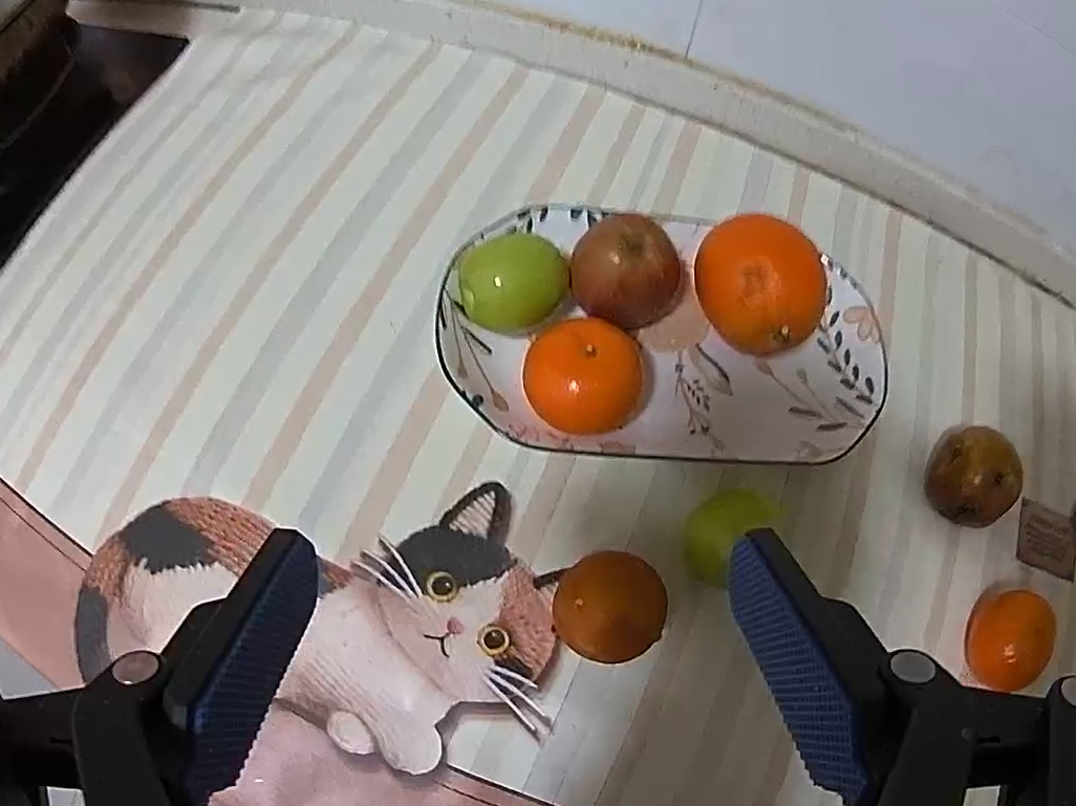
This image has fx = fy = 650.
If you extend the line from the green apple at 516,282 through the brown pear beyond the brown pear, does it keep heading right or left horizontally?
=> right
If something struck the brown pear on its right as seen in the photo, would the brown pear move toward the edge or the middle of the frame?
=> the middle
If the picture loses rows of pixels from its top, does the red apple at 626,271 outlast the brown pear?
=> no
